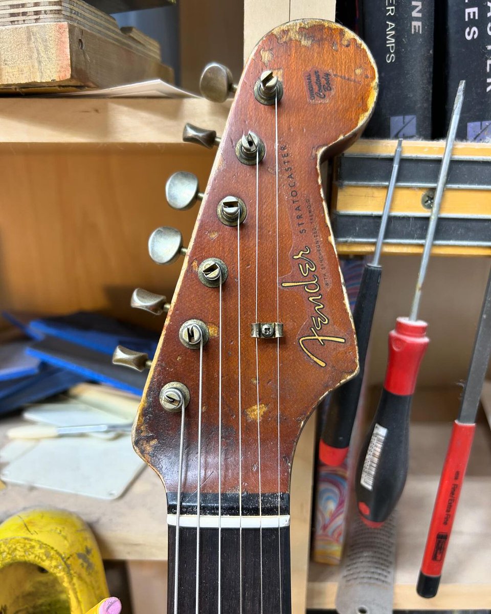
1. bigger one? the guitar headstock at (262, 273) vs the red file handle at (445, 507)
Tell me briefly.
The guitar headstock, by longest dimension.
2. the guitar headstock at (262, 273) how wide
(Unit: cm) Tell me briefly.
About 8 centimetres across.
3. The red file handle at (445, 507) — how wide is it in reality (cm)? Tell me briefly.
Around 1 centimetre, I'd say.
4. Need the closer of the red file handle at (445, 507) and the guitar headstock at (262, 273) to the camera. Tell me briefly.
The guitar headstock, I think.
5. In this image, is the gold fender script logo at (316, 303) narrower than 3.7 centimetres? Write 1 for yes and 0 for no.
1
